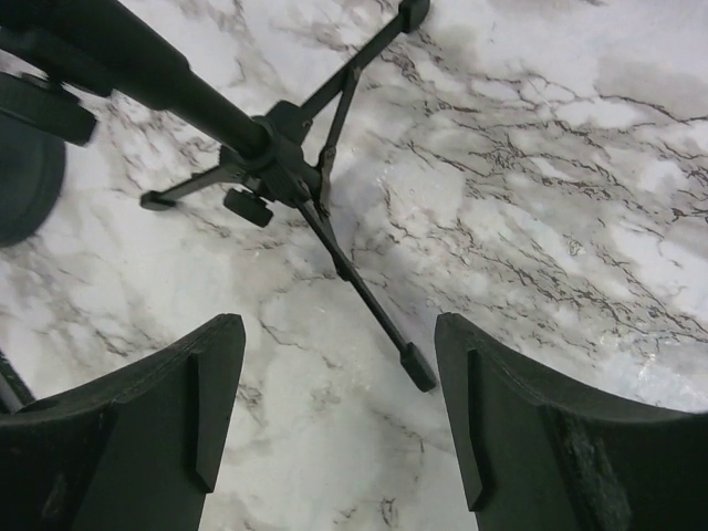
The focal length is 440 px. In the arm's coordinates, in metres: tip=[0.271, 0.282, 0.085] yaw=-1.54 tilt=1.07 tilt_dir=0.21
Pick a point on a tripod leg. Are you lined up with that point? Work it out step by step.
Tripod leg: pixel (414, 362)
Spot straight below the gripper: (382, 329)
Error right in the picture ~ 0.015 m
Error up in the picture ~ -0.014 m
Picture right, in the arm's axes = (cos(yaw), sin(yaw)) = (cos(-1.54), sin(-1.54)) = (0.031, -1.000)
Picture up, in the arm's axes = (-sin(yaw), cos(yaw)) = (1.000, 0.031)
Move = error right * picture right + error up * picture up = 0.015 * (0.031, -1.000) + (-0.014) * (1.000, 0.031) = (-0.014, -0.015) m
Goal = tip + move = (0.271, 0.282) + (-0.014, -0.015) = (0.257, 0.267) m
Distance to move = sqrt((-0.014)**2 + (-0.015)**2) = 0.021 m
Lined up (within 0.02 m)? 0.021 >= 0.02, so no
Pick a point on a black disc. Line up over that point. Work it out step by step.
Black disc: pixel (33, 155)
Spot straight below the gripper: (382, 329)
Error right in the picture ~ -0.239 m
Error up in the picture ~ 0.119 m
Picture right, in the arm's axes = (cos(yaw), sin(yaw)) = (cos(-1.54), sin(-1.54)) = (0.031, -1.000)
Picture up, in the arm's axes = (-sin(yaw), cos(yaw)) = (1.000, 0.031)
Move = error right * picture right + error up * picture up = -0.239 * (0.031, -1.000) + 0.119 * (1.000, 0.031) = (0.112, 0.243) m
Goal = tip + move = (0.271, 0.282) + (0.112, 0.243) = (0.383, 0.525) m
Distance to move = sqrt(0.112**2 + 0.243**2) = 0.268 m
Lined up before moving (within 0.02 m)? 0.268 >= 0.02, so no
